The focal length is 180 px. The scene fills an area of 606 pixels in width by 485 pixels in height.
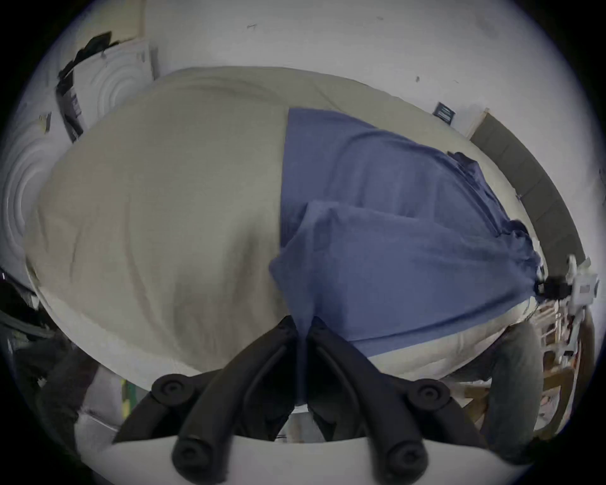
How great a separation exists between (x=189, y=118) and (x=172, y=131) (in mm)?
44

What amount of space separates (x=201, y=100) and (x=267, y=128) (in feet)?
0.679

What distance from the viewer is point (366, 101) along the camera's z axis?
1.300 ft

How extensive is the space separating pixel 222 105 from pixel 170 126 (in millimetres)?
101

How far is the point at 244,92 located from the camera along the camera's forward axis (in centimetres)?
28.0

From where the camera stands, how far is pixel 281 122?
221 mm

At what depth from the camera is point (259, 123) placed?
211mm

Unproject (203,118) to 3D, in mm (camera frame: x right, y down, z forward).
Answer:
(-155, -195, 206)

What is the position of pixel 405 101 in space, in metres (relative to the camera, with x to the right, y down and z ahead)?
(0.590, -0.823, 0.711)

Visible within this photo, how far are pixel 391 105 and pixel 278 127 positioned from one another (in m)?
0.559

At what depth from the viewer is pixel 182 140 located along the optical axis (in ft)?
0.575

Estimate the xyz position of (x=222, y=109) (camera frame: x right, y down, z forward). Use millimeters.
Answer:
(-136, -225, 226)

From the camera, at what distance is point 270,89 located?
11.90 inches

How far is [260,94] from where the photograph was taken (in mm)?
277

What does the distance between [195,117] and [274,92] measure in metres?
0.191

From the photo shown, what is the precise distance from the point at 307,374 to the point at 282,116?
1.013ft

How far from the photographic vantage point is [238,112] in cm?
22.2

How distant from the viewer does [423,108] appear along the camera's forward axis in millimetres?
777
